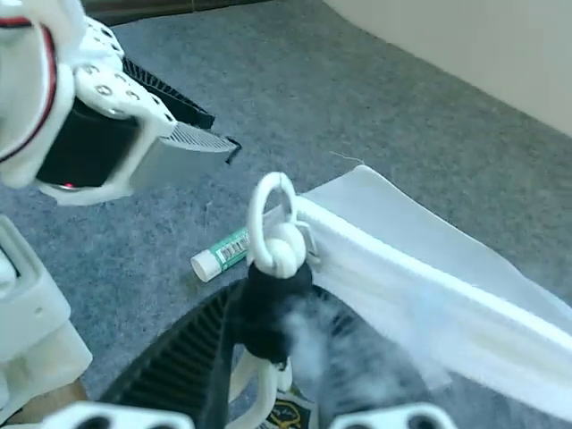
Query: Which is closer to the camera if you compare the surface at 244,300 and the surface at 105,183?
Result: the surface at 244,300
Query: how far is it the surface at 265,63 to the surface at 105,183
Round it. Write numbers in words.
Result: forty-two centimetres
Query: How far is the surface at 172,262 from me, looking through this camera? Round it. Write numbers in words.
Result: thirty centimetres
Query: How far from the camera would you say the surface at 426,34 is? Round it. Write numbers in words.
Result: fifty-four centimetres
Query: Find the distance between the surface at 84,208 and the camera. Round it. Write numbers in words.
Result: thirty-three centimetres
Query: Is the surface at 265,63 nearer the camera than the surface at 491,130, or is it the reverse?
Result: the surface at 491,130
